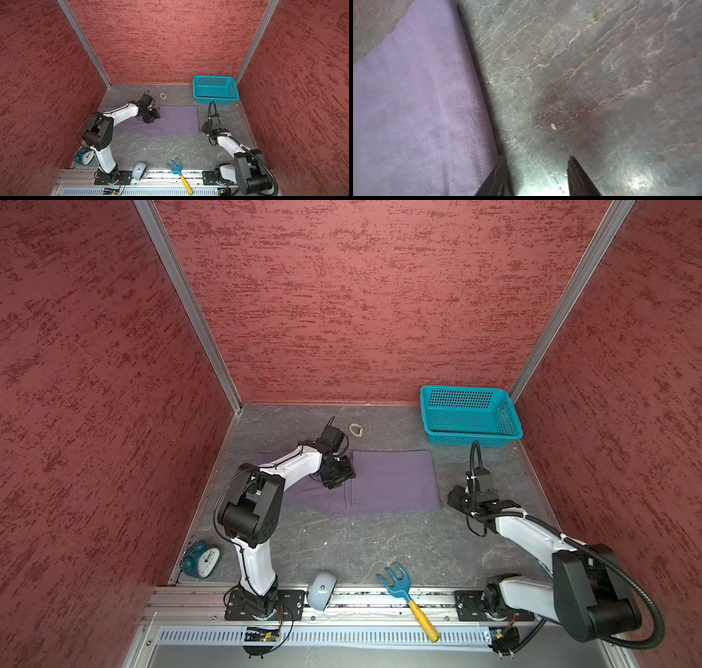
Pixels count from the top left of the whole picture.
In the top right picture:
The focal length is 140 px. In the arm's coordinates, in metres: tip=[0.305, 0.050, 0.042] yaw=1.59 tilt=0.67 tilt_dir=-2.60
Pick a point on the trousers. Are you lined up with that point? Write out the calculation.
Trousers: at (417, 96)
Where the gripper would land if lowered straight down: (546, 151)
Error right in the image ≈ -0.163 m
Error up in the image ≈ 0.048 m
Image right, in the arm's axes = (cos(yaw), sin(yaw)) = (cos(1.59), sin(1.59)) = (-0.019, 1.000)
Image up, in the arm's axes = (-sin(yaw), cos(yaw)) = (-1.000, -0.019)
Move = error right × image right + error up × image up = -0.163 × (-0.019, 1.000) + 0.048 × (-1.000, -0.019) = (-0.045, -0.164) m
Target = tip + move = (0.305, 0.050) + (-0.045, -0.164) = (0.260, -0.114) m
Distance to move = √((-0.045)² + (-0.164)²) = 0.170 m
Lined up (within 0.02 m)? 0.170 ≥ 0.02, so no
